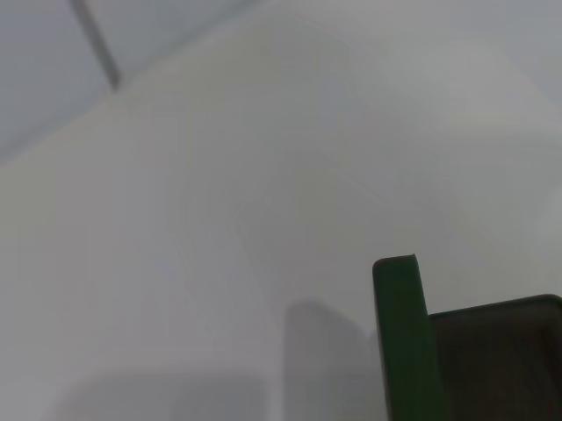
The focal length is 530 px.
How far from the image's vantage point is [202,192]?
320mm

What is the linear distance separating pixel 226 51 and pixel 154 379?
21.9 cm

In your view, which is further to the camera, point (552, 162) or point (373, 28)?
point (373, 28)

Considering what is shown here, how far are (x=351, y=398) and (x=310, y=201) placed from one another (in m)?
0.111

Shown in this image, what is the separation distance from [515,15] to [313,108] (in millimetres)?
147

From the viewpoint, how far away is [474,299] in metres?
0.275

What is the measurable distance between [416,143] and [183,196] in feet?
0.468

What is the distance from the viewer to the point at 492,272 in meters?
0.283

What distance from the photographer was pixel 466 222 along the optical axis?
29.6cm

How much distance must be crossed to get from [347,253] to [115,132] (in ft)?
0.550

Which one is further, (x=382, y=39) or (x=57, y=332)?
(x=382, y=39)

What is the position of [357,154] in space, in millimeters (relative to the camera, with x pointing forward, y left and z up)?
(321, -50, 35)

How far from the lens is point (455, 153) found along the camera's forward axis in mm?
315

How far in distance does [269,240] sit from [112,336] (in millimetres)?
97

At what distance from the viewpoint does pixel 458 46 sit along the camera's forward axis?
1.134ft

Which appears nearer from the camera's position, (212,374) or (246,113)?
(212,374)

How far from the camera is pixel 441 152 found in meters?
0.316

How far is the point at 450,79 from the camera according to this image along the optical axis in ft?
1.102

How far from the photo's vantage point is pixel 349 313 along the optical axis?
0.910 ft

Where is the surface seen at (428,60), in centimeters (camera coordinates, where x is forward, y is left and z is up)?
(34.4, -9.8, 9.8)

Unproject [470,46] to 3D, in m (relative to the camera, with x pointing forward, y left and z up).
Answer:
(0.345, -0.124, 0.106)
